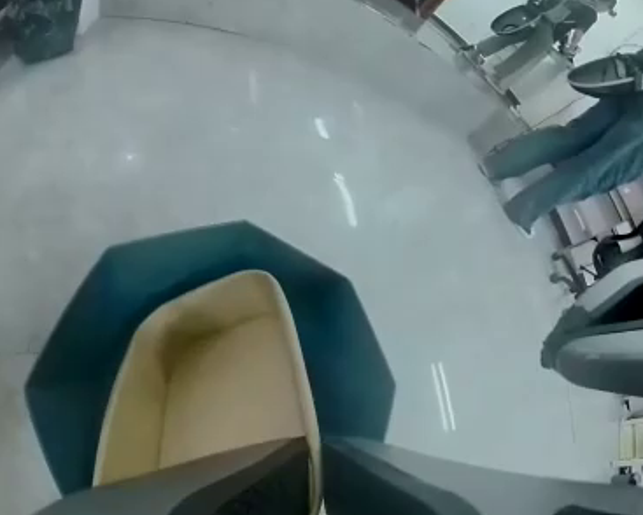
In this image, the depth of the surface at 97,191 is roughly 43.0cm.
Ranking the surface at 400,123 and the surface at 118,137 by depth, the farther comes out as the surface at 400,123.
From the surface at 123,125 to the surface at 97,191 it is 20.3cm.
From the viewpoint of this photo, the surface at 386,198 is 81.6cm away.
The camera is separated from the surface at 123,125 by 51.6cm.
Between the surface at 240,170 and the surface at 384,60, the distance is 98.7cm.
